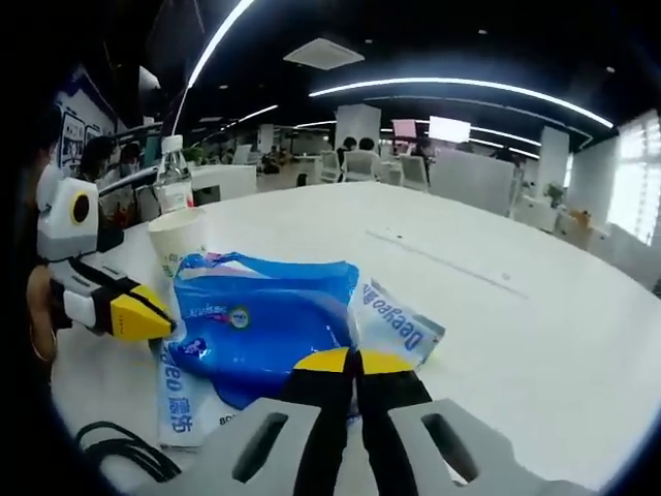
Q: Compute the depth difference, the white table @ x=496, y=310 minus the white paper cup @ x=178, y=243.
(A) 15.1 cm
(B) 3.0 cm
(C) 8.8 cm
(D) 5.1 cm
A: (D)
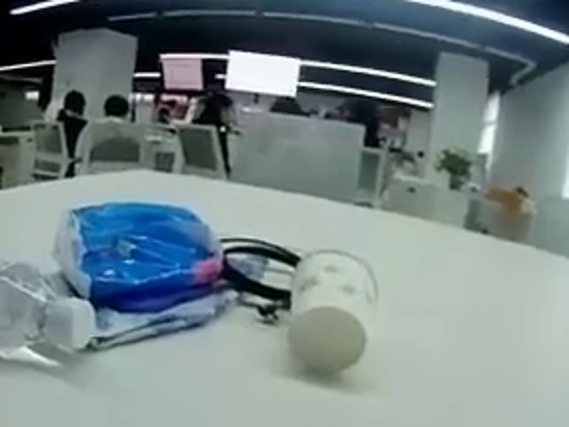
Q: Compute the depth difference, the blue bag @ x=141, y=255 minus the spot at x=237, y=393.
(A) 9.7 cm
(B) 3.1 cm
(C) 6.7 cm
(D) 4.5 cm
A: (A)
